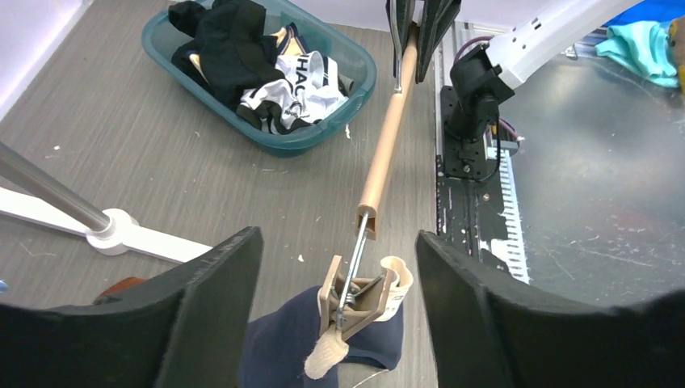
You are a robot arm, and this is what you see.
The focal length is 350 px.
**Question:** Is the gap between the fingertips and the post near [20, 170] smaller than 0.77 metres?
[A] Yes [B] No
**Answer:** A

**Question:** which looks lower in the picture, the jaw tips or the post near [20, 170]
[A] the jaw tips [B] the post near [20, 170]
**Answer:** A

